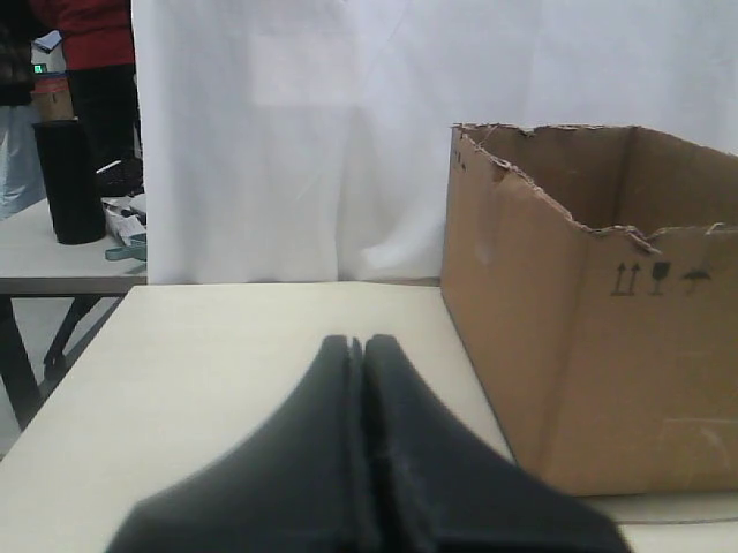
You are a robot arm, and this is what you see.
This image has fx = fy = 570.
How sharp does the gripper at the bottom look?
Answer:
The dark gripper in the foreground is blurry and out of focus.
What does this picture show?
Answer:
A dark gripper reaches over a pale table with a large cardboard box on the right, in front of a white sheet, with people and another table at the back left.
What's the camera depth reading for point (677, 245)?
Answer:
0.300 meters
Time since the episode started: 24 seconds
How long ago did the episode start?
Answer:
24 seconds ago
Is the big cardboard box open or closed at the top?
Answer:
Open at the top
